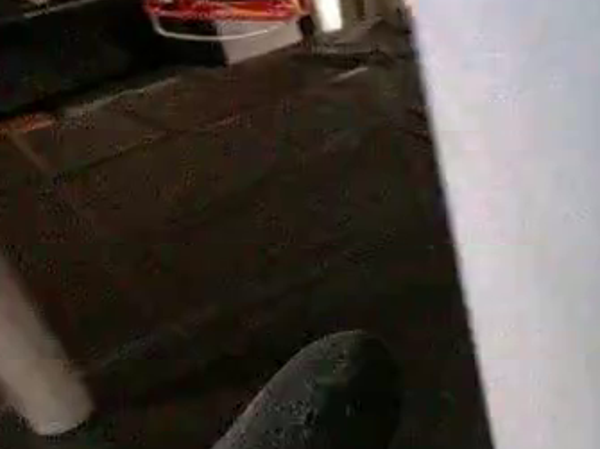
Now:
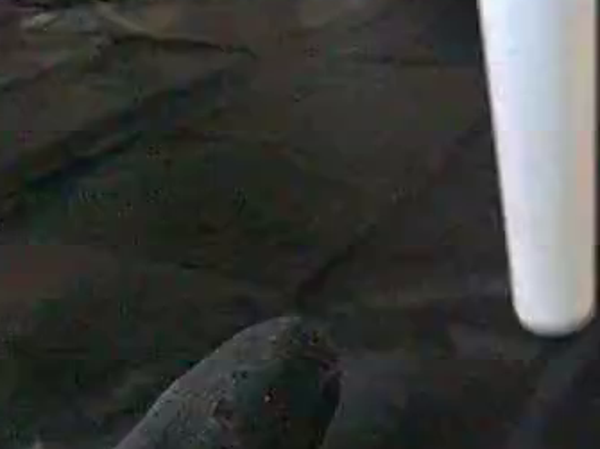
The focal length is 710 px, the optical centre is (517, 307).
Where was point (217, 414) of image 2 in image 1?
on the gripper
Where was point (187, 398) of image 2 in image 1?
on the gripper
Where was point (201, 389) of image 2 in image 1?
on the gripper
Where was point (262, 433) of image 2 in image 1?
on the gripper
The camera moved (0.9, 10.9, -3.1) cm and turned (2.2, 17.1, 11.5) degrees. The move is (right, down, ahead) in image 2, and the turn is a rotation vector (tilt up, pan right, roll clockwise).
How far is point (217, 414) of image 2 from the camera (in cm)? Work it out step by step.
Match in image 1: it moves with the camera, so can't triangulate
Depth by eye: about 7.4 cm
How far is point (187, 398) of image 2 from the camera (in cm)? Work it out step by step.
Match in image 1: it moves with the camera, so can't triangulate
Depth by eye: about 7.5 cm
